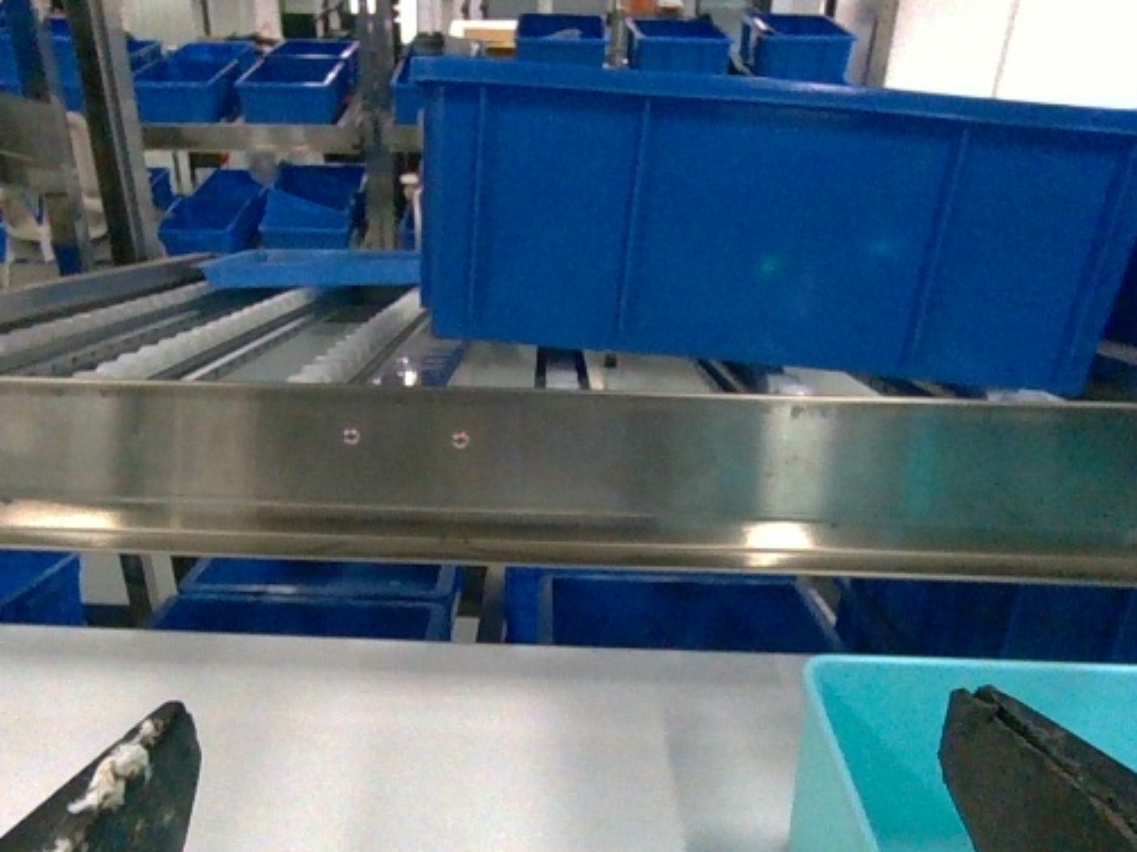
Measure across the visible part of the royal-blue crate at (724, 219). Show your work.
Real size ≈ 44.1 cm
Opposite edges: (424, 193), (1128, 255)
Size in pixels = sqrt((1128 - 424)^2 + (255 - 193)^2) = 707 px
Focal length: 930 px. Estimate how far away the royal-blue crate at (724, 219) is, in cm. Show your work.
Depth = focal length * real size / size in pixels = 930 * 44.1 / 707 = 58.0 cm
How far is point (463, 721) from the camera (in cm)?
51.9
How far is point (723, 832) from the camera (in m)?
0.445
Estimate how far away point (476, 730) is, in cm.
51.3
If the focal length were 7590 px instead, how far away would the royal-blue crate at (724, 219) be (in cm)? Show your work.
Depth = focal length * real size / size in pixels = 7590 * 44.1 / 707 = 473.4 cm
